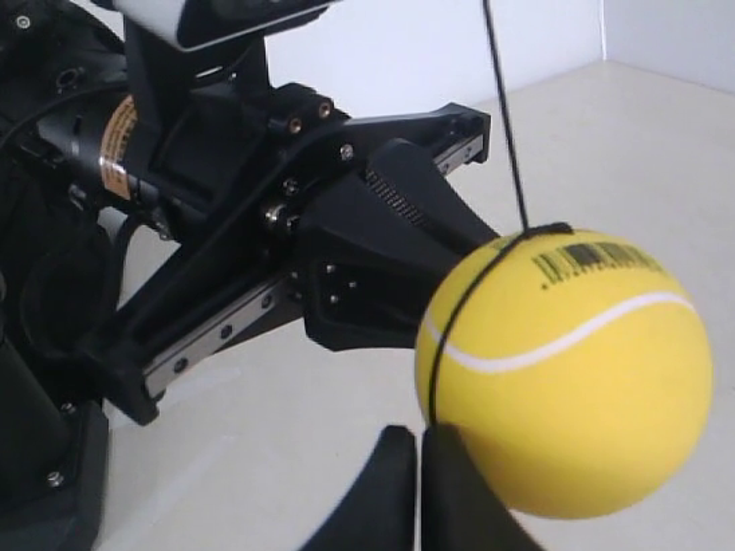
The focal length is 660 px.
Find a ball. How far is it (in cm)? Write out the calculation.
Pixel: (573, 385)
Edge pixels: (482, 282), (673, 474)
Size in the image = sqrt((673 - 482)^2 + (474 - 282)^2) = 271 px
Physical size ≈ 4.6 cm
Distance from the camera = focal length * physical size / size in the image = 660 * 4.6 / 271 = 11.2 cm
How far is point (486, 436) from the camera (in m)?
0.11
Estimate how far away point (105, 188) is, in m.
0.22
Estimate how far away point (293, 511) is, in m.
0.37
